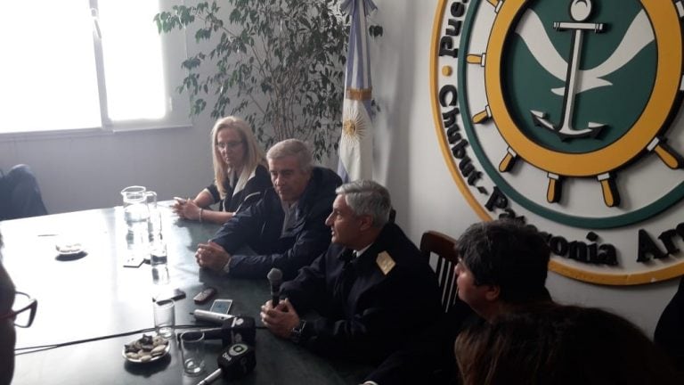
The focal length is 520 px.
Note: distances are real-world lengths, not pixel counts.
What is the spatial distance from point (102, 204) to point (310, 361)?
3.24m

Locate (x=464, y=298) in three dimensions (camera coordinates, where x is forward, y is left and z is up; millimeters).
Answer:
(1568, -373, -324)

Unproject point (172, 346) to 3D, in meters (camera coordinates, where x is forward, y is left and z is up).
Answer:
(1.52, 0.50, -0.45)

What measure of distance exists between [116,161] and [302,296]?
2.83 meters

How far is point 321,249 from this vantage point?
7.23ft

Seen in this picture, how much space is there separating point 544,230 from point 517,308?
1593 mm

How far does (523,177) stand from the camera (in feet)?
7.50

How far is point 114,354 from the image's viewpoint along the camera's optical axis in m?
1.50

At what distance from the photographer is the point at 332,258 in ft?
6.63

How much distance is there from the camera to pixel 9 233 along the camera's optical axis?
2564 mm

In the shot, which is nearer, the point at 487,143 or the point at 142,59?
the point at 487,143

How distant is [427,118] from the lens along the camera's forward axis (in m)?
2.89

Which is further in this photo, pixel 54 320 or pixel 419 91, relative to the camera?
pixel 419 91

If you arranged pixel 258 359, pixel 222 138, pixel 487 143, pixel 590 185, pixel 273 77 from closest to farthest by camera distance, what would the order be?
pixel 258 359, pixel 590 185, pixel 487 143, pixel 222 138, pixel 273 77

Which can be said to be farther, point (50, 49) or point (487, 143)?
point (50, 49)

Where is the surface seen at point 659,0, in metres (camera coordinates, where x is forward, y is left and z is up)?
(1.72, -1.06, 0.64)

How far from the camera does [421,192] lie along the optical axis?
3.02 m

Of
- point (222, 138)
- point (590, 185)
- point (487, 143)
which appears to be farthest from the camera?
point (222, 138)

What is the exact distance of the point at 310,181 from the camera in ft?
7.72

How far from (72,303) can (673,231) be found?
2.11 m

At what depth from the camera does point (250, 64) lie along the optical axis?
3756mm

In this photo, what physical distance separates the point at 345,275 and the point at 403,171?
1.43 meters

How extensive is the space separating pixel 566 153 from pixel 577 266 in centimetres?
46
